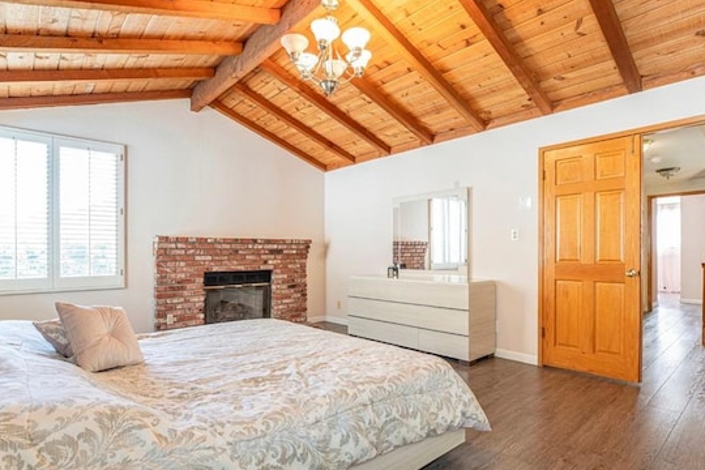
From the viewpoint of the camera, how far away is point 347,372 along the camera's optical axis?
6.13 feet

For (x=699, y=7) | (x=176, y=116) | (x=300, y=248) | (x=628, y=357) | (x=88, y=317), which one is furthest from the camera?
(x=300, y=248)

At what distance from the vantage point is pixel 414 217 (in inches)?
204

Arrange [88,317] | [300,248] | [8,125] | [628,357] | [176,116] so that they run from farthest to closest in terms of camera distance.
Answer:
1. [300,248]
2. [176,116]
3. [8,125]
4. [628,357]
5. [88,317]

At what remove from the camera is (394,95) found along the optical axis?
4394 mm

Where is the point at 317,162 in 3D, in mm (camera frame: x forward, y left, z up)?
(6395, 544, 1136)

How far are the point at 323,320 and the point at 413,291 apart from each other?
2350mm

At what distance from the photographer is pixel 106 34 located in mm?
3252

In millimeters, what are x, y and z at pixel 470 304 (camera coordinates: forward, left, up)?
(3957, -1176, -698)

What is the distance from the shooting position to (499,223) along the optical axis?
4.32 m

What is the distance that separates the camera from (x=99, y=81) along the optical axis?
3976 mm

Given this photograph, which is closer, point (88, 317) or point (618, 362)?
point (88, 317)

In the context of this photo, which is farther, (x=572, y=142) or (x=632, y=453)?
(x=572, y=142)

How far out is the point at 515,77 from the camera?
359 cm

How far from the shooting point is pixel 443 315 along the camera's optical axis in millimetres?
4162

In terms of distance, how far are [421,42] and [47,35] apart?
2903mm

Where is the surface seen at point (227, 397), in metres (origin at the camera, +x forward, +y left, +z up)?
(1.58, 0.50, -0.65)

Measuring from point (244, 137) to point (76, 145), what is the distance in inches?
78.7

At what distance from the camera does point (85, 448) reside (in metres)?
1.14

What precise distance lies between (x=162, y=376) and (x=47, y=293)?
318 cm

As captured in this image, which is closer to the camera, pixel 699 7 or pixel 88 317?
pixel 88 317

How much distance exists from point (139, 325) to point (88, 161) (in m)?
1.91

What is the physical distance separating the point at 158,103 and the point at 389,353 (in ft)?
14.3
